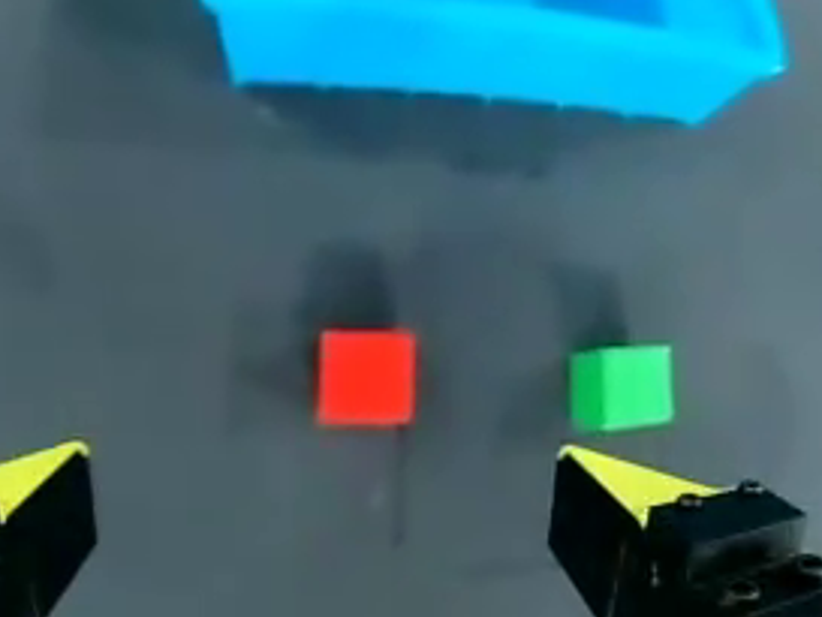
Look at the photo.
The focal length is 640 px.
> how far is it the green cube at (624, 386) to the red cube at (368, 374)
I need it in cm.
9.5 cm.
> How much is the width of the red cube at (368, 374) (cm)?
3.3 cm.
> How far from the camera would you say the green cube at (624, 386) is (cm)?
20.7 cm.
